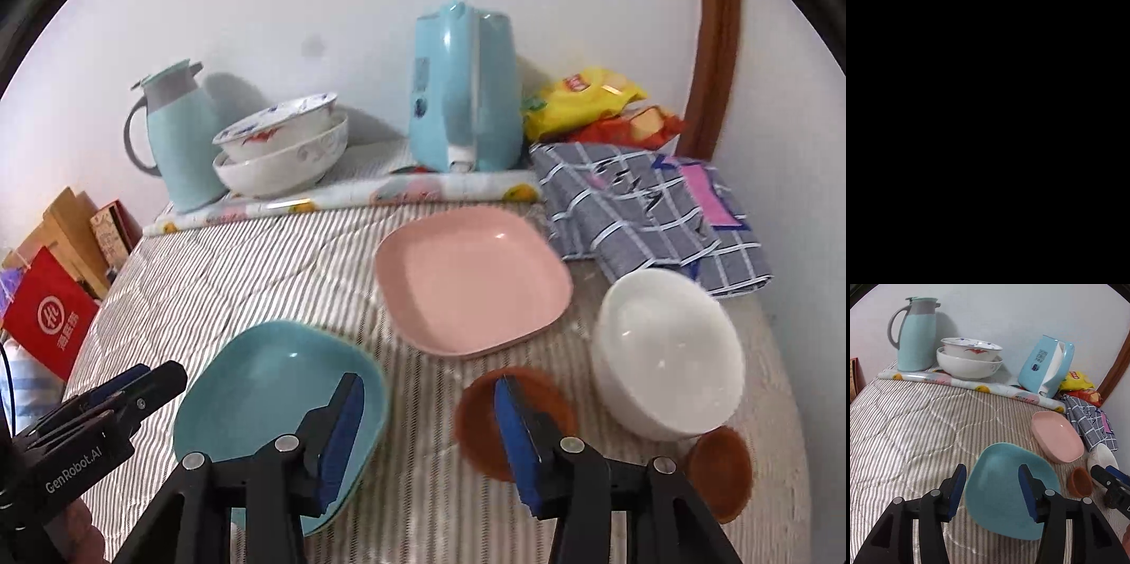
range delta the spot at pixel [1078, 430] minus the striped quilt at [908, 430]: 11.5 cm
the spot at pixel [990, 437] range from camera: 25.3 cm
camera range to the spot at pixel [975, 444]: 23.3 cm
